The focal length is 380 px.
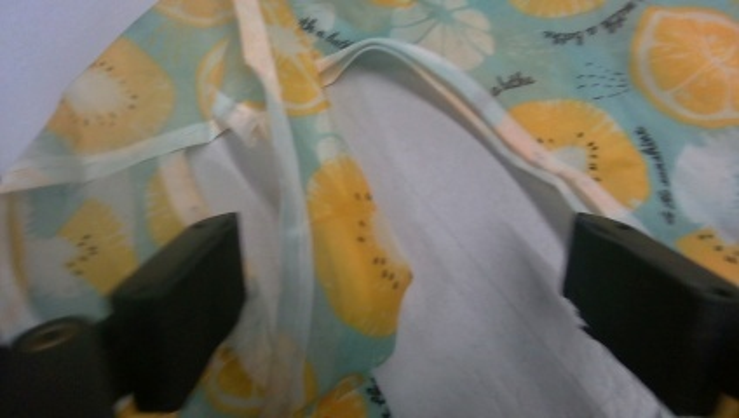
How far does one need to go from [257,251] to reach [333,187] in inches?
1.55

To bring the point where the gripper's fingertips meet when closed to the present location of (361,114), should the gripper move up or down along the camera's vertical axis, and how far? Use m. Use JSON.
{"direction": "up", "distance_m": 0.041}

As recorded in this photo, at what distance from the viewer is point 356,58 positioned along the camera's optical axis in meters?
0.13

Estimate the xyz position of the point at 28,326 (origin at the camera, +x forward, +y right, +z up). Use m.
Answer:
(0.078, -0.070, -0.024)

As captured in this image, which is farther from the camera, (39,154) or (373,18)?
(373,18)

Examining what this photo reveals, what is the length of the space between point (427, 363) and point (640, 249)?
0.192ft

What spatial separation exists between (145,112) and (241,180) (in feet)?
0.12

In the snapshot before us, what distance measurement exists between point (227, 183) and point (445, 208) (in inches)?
2.78

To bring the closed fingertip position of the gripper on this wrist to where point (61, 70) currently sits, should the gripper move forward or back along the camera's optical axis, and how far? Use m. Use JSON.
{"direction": "forward", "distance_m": 0.032}

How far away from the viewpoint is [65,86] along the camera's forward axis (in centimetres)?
14.2

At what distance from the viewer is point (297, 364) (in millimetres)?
80

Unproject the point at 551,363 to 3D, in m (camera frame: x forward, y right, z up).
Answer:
(0.101, 0.050, -0.041)

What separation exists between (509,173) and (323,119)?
6.0 centimetres

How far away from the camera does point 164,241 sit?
10.1cm

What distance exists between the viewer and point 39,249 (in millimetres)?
94

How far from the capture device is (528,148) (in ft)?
0.38

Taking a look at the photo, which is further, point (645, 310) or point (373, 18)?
point (373, 18)

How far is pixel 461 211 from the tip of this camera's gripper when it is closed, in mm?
21

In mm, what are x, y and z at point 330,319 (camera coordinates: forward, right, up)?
(80, -8, -23)

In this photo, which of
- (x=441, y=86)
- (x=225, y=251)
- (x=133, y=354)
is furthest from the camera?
(x=441, y=86)

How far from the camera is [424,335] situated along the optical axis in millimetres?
105

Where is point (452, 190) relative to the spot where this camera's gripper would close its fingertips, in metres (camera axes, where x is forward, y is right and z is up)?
(0.006, 0.017, 0.014)

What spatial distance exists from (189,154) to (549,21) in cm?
13.2

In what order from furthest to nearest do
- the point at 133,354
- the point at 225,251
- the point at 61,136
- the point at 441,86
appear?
the point at 441,86 > the point at 61,136 > the point at 225,251 > the point at 133,354

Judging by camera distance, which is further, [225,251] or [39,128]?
[39,128]

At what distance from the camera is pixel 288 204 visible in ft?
0.28

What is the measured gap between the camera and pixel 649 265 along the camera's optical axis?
0.07 meters
